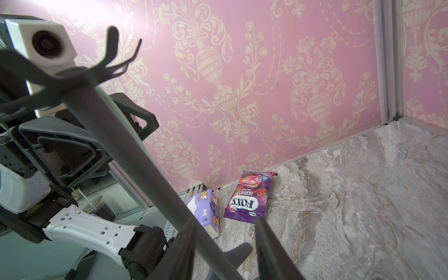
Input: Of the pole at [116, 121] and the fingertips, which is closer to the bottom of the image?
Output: The fingertips.
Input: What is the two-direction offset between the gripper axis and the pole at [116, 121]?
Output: Left: 7.1 cm; up: 5.1 cm.
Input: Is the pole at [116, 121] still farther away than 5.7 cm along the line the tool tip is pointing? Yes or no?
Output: No.
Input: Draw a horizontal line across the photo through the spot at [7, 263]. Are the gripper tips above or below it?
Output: Above.
